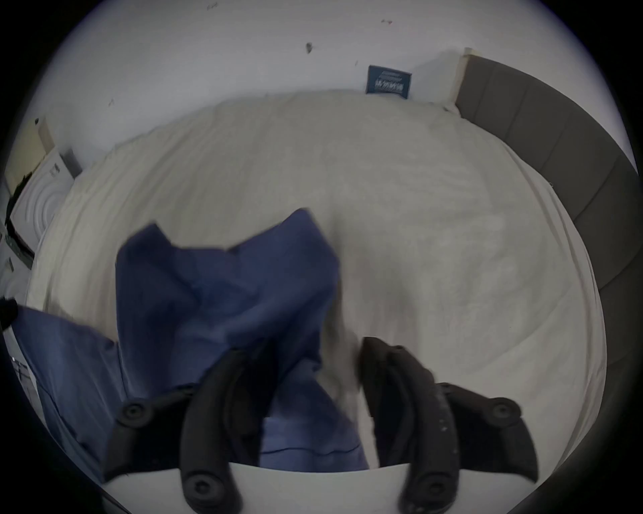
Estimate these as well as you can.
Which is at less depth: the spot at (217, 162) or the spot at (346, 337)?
The spot at (346, 337).
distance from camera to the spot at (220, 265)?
13.2 centimetres.
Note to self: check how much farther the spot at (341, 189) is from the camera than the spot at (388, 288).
4.7 centimetres.
